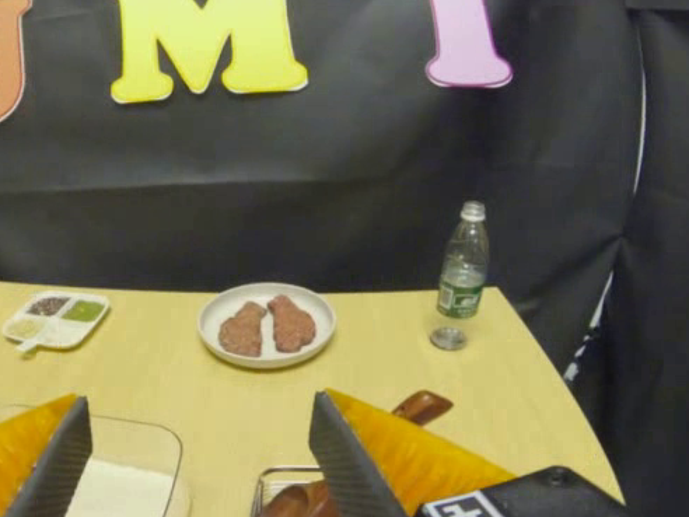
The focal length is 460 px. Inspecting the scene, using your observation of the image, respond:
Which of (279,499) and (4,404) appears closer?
(279,499)

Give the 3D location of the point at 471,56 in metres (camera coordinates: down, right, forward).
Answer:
(-0.403, 0.265, 0.744)

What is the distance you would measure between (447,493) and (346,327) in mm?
598

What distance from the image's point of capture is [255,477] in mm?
413

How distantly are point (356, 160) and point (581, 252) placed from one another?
1.928 ft

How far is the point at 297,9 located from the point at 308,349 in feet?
2.104

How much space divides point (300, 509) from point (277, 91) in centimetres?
71.0

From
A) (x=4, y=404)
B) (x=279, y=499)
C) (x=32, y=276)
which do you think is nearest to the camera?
(x=279, y=499)

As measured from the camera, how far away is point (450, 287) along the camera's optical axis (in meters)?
0.600

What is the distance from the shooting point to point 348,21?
710 millimetres

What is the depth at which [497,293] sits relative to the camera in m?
0.793

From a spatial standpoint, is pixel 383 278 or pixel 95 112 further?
pixel 383 278

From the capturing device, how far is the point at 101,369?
0.535m

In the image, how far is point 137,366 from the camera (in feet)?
1.819

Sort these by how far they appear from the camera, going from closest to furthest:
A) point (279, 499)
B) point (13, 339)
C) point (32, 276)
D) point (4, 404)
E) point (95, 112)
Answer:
point (279, 499), point (4, 404), point (13, 339), point (95, 112), point (32, 276)

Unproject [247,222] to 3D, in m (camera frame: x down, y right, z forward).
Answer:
(-0.076, -0.178, 0.815)

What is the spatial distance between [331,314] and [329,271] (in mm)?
223

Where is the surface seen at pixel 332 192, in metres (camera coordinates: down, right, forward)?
(-0.134, -0.019, 0.818)

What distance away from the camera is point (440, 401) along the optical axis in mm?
297

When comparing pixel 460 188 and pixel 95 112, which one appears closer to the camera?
pixel 95 112

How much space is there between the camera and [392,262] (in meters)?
0.894

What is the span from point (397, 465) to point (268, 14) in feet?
2.649

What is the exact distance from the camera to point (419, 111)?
30.63 inches
